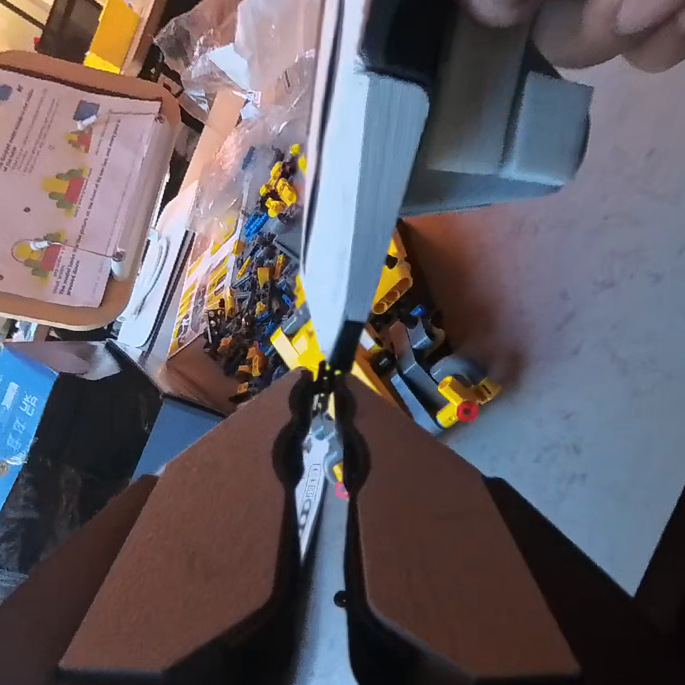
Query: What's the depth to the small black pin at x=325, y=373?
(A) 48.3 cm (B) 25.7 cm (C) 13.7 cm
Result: C
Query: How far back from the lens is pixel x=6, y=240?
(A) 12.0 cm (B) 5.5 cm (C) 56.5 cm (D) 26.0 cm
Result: C
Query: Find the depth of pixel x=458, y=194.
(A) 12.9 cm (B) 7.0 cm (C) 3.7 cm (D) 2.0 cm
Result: A
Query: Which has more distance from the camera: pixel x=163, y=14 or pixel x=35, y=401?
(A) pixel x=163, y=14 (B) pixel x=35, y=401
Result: A
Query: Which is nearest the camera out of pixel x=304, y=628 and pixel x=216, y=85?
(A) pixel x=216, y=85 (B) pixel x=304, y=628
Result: B
